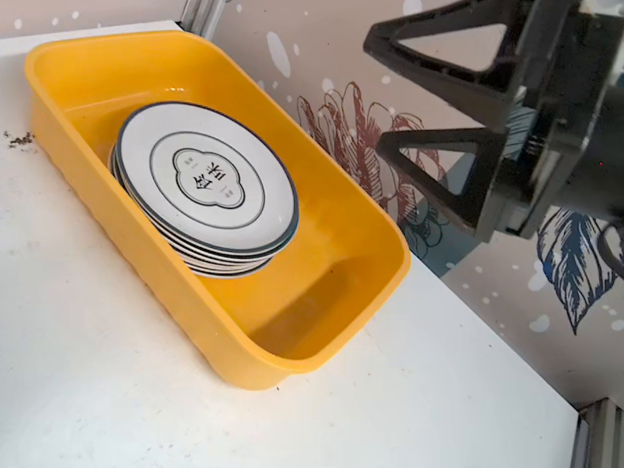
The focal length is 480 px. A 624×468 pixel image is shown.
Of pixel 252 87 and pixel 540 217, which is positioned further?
pixel 252 87

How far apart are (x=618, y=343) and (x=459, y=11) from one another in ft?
1.723

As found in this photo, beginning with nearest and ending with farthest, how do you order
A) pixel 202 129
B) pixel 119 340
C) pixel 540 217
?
pixel 540 217 < pixel 119 340 < pixel 202 129

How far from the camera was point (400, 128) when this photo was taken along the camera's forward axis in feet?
2.134

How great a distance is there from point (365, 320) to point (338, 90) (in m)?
0.371

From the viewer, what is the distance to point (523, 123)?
22.7 cm

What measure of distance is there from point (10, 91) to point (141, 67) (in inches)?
5.42

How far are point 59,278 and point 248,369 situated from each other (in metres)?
0.162

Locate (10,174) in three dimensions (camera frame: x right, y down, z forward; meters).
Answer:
(-0.263, -0.048, 0.378)

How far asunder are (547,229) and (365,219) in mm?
236

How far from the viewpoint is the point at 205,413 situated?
0.354m

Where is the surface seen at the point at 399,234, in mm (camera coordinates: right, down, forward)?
(81, -1, 499)

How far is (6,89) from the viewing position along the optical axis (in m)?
0.433

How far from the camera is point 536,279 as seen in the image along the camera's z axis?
64.4 cm

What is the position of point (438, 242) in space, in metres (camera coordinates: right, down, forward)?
(0.161, 0.009, 0.690)

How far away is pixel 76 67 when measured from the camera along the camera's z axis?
1.413 ft

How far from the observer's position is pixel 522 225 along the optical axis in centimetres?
28.0

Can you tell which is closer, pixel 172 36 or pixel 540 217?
pixel 540 217

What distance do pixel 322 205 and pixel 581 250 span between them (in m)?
0.297

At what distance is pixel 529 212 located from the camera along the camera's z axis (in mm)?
268

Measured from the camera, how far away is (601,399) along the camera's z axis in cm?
66.5

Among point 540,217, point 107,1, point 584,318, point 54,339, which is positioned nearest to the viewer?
point 540,217

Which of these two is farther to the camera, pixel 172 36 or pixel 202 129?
pixel 172 36
